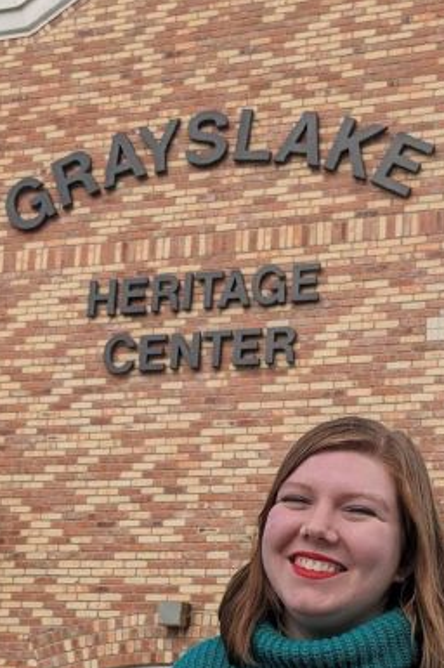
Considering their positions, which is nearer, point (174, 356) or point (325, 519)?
point (325, 519)

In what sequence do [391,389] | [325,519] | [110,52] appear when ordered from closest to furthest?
[325,519] < [391,389] < [110,52]

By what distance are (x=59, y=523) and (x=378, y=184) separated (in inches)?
139

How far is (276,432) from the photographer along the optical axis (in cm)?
1009

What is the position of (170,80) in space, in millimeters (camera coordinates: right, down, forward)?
(-414, -2049, 11298)

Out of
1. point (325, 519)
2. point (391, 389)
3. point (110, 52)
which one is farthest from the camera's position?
point (110, 52)

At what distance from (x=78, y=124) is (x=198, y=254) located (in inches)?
67.1

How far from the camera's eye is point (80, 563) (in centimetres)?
1049

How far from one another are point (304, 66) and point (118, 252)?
6.75ft

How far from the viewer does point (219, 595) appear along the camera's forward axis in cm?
994

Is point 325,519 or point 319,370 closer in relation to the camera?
point 325,519

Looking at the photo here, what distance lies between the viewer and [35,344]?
36.7 feet

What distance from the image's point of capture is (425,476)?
8.27ft

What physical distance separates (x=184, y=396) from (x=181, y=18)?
3.18 m

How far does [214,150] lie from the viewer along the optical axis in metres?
10.9

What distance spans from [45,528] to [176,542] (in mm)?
1117

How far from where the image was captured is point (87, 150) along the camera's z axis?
37.6 feet

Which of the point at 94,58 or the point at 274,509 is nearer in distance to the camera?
the point at 274,509

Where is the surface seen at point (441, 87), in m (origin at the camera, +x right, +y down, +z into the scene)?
(1.62, -1.82, 10.30)

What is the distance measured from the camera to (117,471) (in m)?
10.6

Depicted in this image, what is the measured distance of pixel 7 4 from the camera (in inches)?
476

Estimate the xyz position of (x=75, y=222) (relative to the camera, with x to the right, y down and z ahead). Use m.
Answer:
(-1.19, -0.90, 11.35)

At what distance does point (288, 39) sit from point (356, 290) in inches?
86.6
